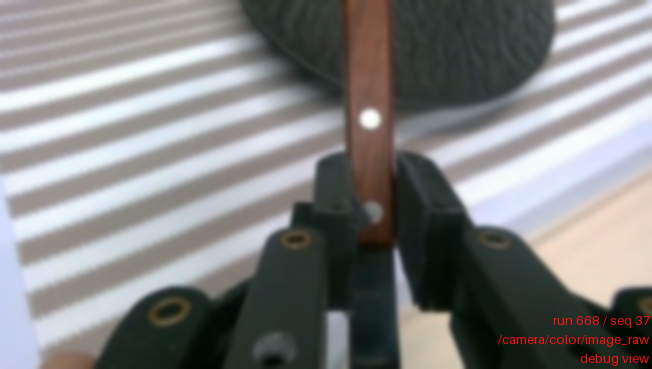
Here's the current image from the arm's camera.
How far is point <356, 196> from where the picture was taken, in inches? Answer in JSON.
{"estimate_in": 3.7}
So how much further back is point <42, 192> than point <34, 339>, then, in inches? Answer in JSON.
{"estimate_in": 0.9}
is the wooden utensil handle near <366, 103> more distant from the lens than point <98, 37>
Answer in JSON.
{"estimate": false}
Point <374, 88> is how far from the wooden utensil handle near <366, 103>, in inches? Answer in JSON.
{"estimate_in": 0.2}
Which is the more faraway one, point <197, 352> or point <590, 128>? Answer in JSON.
{"estimate": "point <590, 128>"}
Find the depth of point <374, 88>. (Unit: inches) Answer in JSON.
{"estimate_in": 3.7}
